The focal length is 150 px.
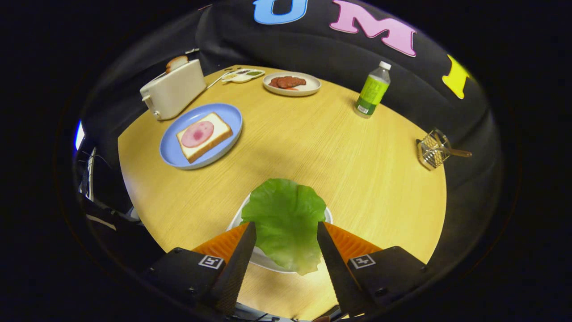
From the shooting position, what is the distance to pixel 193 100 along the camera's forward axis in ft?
1.262

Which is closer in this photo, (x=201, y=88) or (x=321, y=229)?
(x=321, y=229)

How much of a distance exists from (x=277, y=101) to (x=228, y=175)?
28.5cm

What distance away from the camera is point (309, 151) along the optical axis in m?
0.289

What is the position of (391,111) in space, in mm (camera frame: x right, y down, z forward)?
(396, -250, 432)

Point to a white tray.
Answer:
(263, 261)

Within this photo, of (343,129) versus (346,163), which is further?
(343,129)

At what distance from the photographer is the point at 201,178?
0.783 feet

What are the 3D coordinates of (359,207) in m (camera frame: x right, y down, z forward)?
(0.121, 0.080, 0.225)

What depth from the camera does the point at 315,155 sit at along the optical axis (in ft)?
0.933

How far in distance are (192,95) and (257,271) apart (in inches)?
21.91

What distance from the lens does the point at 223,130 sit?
260mm

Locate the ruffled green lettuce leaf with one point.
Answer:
(286, 219)

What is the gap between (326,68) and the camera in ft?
1.597

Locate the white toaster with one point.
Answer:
(173, 91)

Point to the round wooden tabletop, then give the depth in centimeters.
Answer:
[313,147], 29.6 centimeters

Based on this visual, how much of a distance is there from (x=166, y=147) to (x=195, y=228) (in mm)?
217

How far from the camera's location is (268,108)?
14.43 inches

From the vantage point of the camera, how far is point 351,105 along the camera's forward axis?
15.82 inches

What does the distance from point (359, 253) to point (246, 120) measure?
1.187 ft

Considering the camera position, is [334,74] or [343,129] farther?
[334,74]

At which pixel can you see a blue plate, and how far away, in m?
(178,154), 0.243 m
